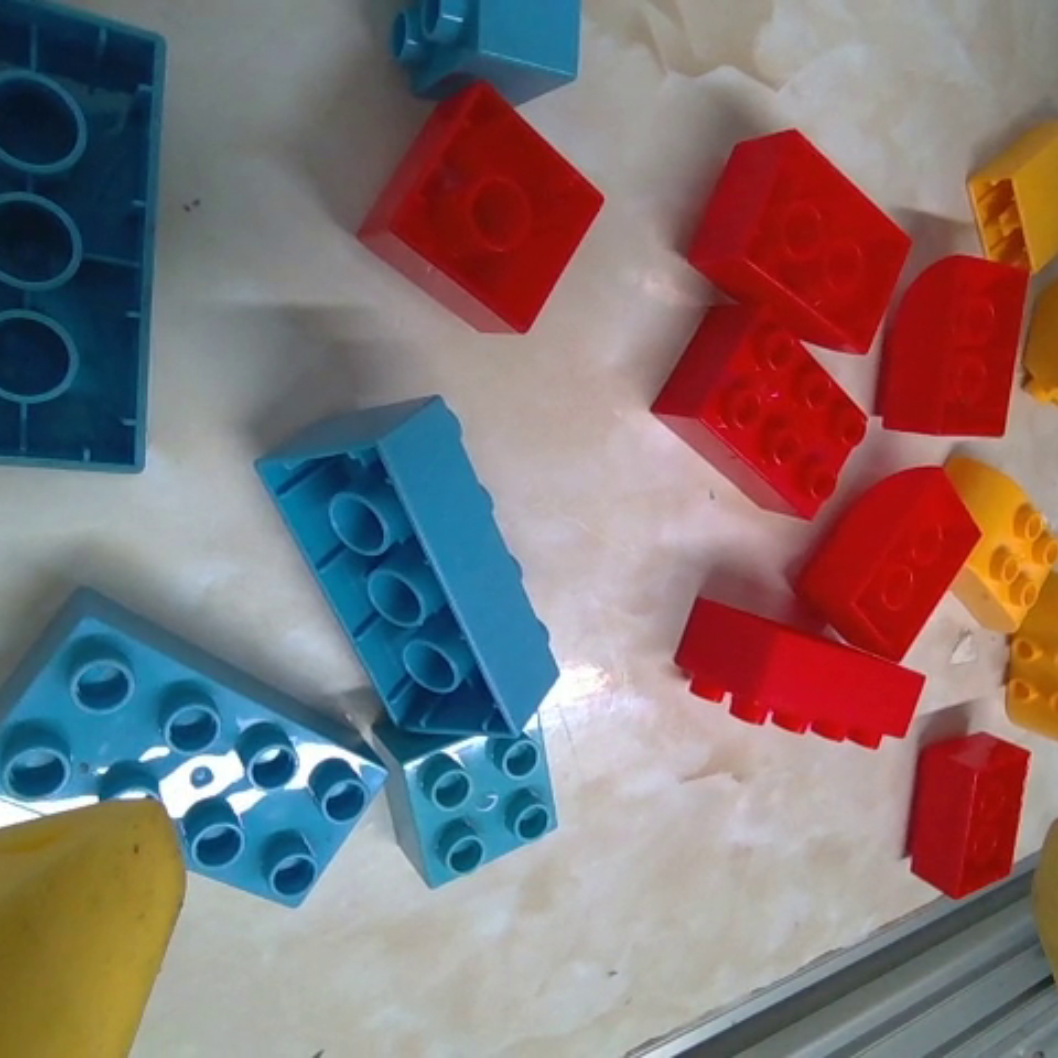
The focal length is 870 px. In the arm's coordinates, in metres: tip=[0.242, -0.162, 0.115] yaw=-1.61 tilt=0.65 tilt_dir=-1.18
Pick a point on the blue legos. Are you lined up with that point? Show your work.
Blue legos: pixel (408, 565)
Where the gripper would land if lowered straight down: (337, 632)
Error right in the picture ≈ 0.009 m
Error up in the picture ≈ 0.015 m
Picture right, in the arm's axes = (cos(yaw), sin(yaw)) = (cos(-1.61), sin(-1.61)) = (-0.039, -0.999)
Picture up, in the arm's axes = (-sin(yaw), cos(yaw)) = (0.999, -0.039)
Move = error right × picture right + error up × picture up = 0.009 × (-0.039, -0.999) + 0.015 × (0.999, -0.039) = (0.015, -0.010) m
Target = tip + move = (0.242, -0.162) + (0.015, -0.010) = (0.257, -0.172) m
Length of the move = √(0.015² + (-0.010)²) = 0.018 m
Lined up (within 0.02 m)? 0.018 < 0.02, so yes
